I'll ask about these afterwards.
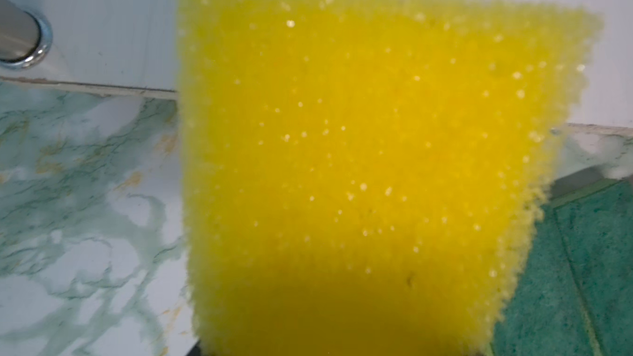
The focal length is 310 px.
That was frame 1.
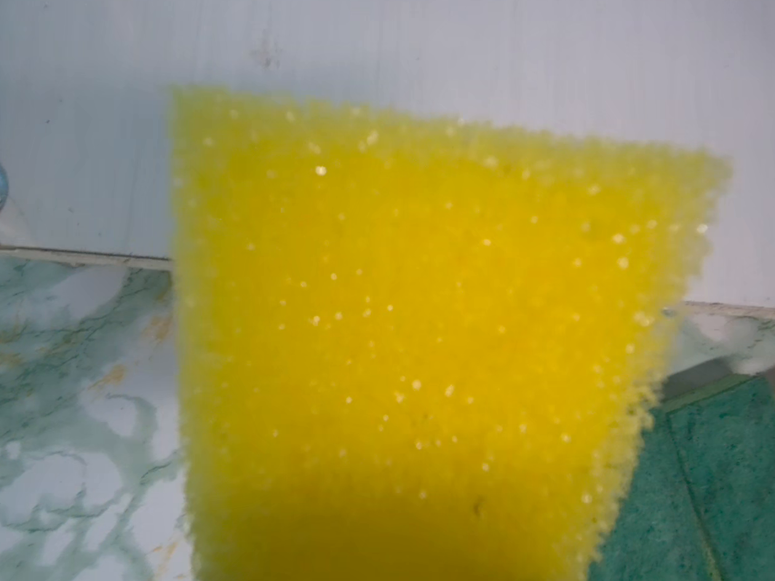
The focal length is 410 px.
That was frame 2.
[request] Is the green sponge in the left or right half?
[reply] right
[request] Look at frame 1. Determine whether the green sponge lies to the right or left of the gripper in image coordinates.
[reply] right
